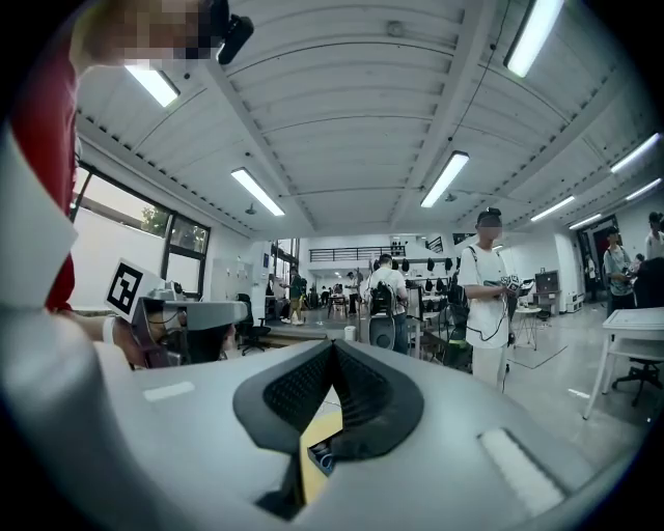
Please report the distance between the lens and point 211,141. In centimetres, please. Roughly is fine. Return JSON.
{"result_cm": 124}
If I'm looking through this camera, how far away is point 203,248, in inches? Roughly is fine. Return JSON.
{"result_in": 112}
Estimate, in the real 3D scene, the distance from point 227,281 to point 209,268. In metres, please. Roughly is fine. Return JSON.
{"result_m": 0.63}
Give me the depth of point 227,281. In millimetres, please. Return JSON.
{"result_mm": 2770}
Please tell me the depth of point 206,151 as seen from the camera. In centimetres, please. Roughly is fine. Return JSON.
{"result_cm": 137}
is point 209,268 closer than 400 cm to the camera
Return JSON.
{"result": true}
